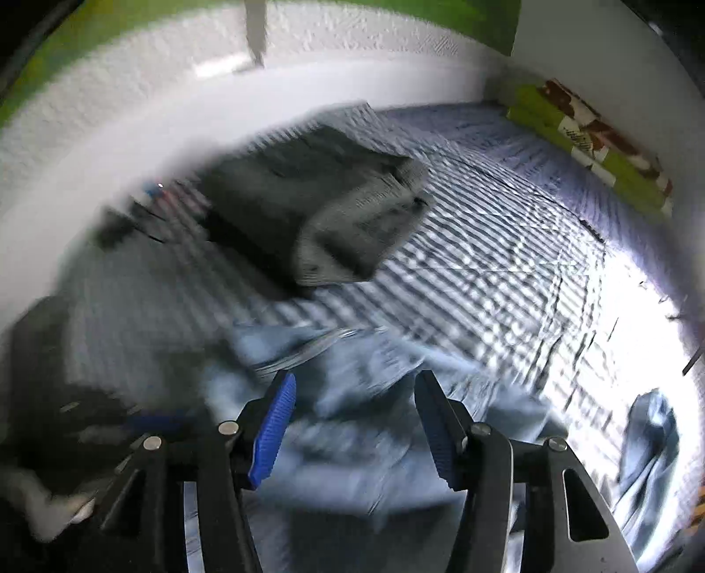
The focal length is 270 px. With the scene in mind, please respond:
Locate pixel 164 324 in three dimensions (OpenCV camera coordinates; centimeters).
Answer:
(-24.5, 3.1, 29.2)

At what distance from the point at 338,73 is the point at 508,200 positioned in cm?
60.5

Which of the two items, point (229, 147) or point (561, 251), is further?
point (229, 147)

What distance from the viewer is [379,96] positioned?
777 mm

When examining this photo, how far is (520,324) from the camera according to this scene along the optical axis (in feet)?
0.969

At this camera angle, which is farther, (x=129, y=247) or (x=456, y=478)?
(x=129, y=247)

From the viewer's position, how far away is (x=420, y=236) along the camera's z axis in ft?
1.220

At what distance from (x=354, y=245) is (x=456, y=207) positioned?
249 millimetres

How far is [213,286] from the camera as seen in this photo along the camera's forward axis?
0.323 m

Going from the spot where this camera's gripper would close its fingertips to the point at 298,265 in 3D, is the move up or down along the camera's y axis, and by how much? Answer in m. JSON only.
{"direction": "up", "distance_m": 0.070}

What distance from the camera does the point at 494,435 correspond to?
0.224 ft

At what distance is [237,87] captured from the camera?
1.413 ft

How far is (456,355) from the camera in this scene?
0.271 metres

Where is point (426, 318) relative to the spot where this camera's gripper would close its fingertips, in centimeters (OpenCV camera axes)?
(8.1, -1.7, 16.7)

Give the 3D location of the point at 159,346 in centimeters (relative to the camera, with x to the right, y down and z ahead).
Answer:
(-24.2, 5.7, 27.4)

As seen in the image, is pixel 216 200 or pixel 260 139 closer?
pixel 216 200

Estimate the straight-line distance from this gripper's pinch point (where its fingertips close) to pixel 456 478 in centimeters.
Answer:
7.3

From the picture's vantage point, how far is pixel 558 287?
1.097 ft

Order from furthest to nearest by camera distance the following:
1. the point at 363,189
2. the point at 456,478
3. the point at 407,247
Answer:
the point at 407,247 → the point at 363,189 → the point at 456,478

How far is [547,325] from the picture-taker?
11.61 inches

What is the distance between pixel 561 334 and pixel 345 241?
0.310 metres

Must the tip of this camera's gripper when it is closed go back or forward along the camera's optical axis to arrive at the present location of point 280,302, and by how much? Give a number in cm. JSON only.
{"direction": "forward", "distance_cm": 17.4}

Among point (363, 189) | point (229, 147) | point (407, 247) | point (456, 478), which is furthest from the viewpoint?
point (229, 147)

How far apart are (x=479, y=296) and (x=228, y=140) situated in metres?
0.635

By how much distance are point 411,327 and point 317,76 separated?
72.3cm

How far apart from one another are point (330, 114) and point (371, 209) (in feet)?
2.057

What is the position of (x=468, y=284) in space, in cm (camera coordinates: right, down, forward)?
(14.8, -2.2, 32.7)
